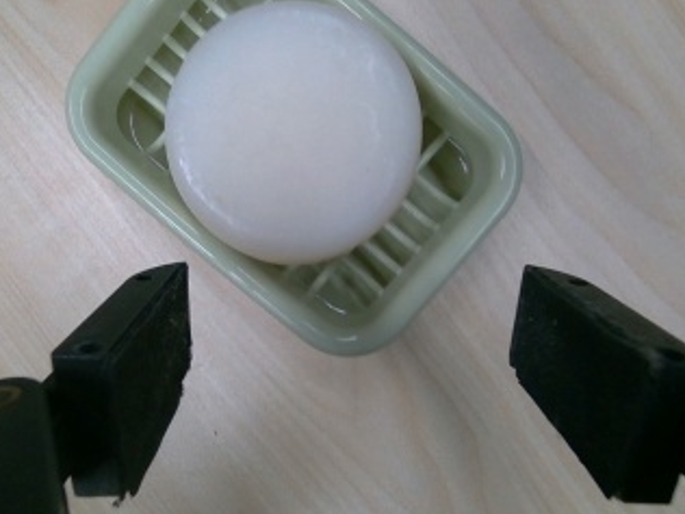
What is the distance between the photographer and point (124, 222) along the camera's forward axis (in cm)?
16.4

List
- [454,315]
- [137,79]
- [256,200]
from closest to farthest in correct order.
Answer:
[256,200]
[137,79]
[454,315]

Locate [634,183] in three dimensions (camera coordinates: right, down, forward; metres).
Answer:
(0.098, -0.025, 0.166)

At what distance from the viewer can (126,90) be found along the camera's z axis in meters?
0.14

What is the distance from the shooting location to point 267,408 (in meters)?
0.17

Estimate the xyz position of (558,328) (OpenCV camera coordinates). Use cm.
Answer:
(3.8, 1.3, 8.7)

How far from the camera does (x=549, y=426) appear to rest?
17.5 cm

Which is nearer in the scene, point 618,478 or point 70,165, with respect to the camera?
point 618,478

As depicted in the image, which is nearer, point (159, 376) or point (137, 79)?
point (159, 376)

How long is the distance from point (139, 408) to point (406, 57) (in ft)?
0.36

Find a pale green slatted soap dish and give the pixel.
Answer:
(96,129)

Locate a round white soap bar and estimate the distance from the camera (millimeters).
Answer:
(295, 129), 109 millimeters

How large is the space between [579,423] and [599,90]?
0.410ft

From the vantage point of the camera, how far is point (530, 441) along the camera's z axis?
176 millimetres

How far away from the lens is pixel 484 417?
0.572 ft

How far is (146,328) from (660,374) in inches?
2.90

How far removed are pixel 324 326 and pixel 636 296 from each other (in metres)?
0.11

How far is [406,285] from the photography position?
0.456 feet

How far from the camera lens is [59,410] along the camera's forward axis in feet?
0.20
